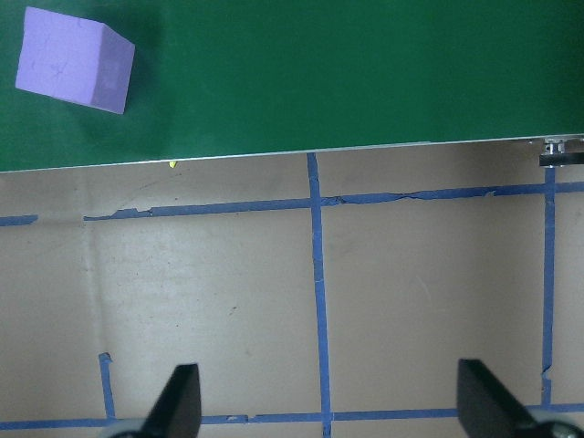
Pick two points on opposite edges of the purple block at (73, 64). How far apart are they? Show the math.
Real span ≈ 6.3 cm
Opposite edges: (66, 100), (83, 18)
Apparent span = √((83 - 66)² + (100 - 18)²) = 84 px
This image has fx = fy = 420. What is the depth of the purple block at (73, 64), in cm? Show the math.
Depth = focal length · real span / apparent span = 420 · 6.3 / 84 = 31.5 cm
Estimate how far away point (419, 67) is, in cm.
35.3
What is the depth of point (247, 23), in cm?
35.5
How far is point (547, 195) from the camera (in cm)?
43.4
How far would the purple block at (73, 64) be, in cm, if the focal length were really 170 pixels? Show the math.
Depth = focal length · real span / apparent span = 170 · 6.3 / 84 = 12.8 cm
